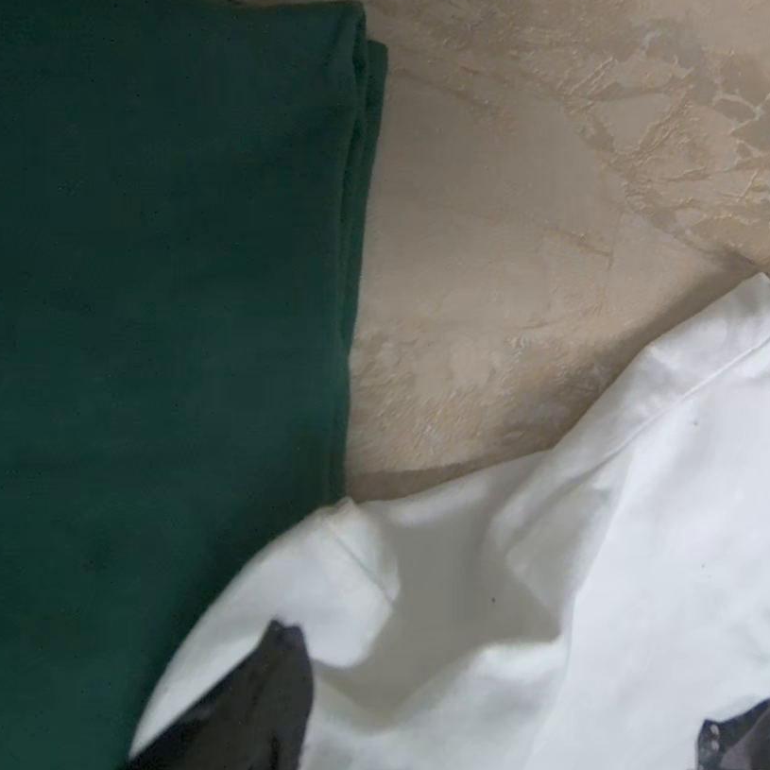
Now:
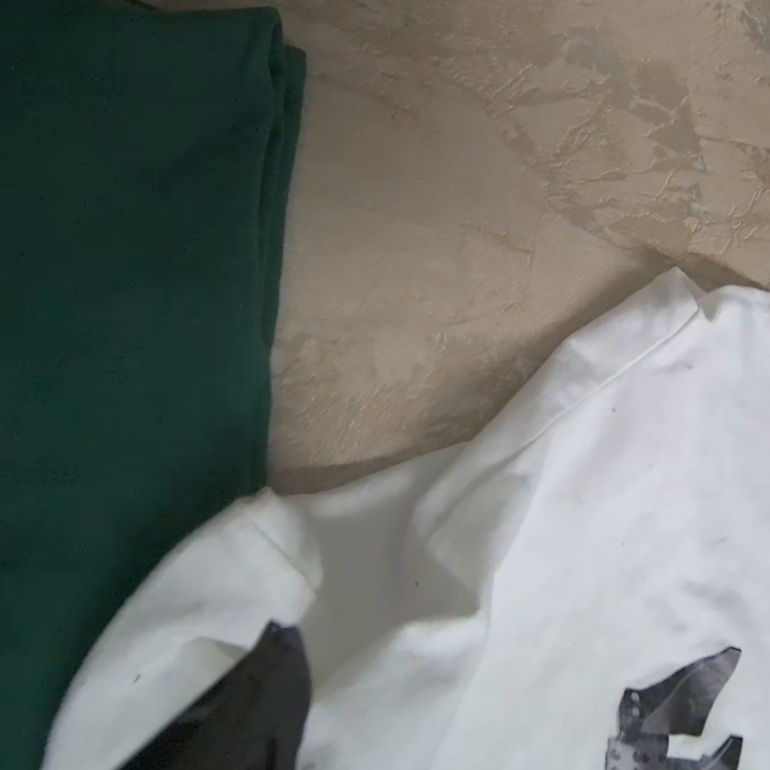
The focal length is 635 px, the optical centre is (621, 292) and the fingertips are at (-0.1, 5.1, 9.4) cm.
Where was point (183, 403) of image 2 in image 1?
[265, 405]
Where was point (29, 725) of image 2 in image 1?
[116, 728]
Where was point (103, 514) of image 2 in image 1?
[187, 516]
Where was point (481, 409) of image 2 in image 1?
[557, 417]
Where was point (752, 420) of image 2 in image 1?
out of view
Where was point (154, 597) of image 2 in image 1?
[236, 606]
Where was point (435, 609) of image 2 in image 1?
[513, 630]
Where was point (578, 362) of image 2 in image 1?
[659, 371]
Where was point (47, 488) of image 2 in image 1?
[134, 488]
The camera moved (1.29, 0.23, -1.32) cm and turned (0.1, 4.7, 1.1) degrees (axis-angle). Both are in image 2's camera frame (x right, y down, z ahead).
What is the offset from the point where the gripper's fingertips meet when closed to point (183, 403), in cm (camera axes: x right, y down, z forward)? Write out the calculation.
Match in image 1: (265, 405)
Lens distortion: small
With the camera's turn undone = (265, 405) rotated by (-0.1, -4.7, -1.1) degrees = (195, 420)
Disparity in y = 420 - 403 = 17 px
Pixels from centre = 420 - 292 = 128 px
Depth = (focal length * move down - pixels from centre * move ahead) / disparity = (635 * 0.23 - 128 * (-1.32)) / 17 = (146.05 - (-168.96)) / 17 = 315.01 / 17 = 18.5 cm
Right of the camera = (x - centre x) * depth / focal length = (183 - 621) * 18.5 / 635 = -12.8 cm
Down from the camera = (y - centre y) * depth / focal length = (403 - 292) * 18.5 / 635 = 3.2 cm
From the fingertips = (right, down, depth) - fingertips = (-12.8, 3.2, 18.5) - (-0.1, 5.1, 9.4) = (-12.7, -1.9, 9.1) cm
Between the fingers? no
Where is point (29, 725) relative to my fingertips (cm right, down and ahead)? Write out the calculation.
Match in image 1: (116, 728)
Lens distortion: small
With the camera's turn undone = (116, 728) rotated by (-0.1, -4.7, -1.1) degrees = (34, 772)
Disparity in y = 772 - 725 = 47 px
Pixels from centre = 772 - 292 = 480 px
Depth = (focal length * move down - pixels from centre * move ahead) / disparity = (635 * 0.23 - 480 * (-1.32)) / 47 = (146.05 - (-633.6)) / 47 = 779.65 / 47 = 16.6 cm
Right of the camera: about -15.5 cm
Down from the camera: about 10.7 cm
From the fingertips = (right, down, depth) - fingertips = (-15.5, 10.7, 16.6) - (-0.1, 5.1, 9.4) = (-15.4, 5.6, 7.2) cm
Between the fingers? no
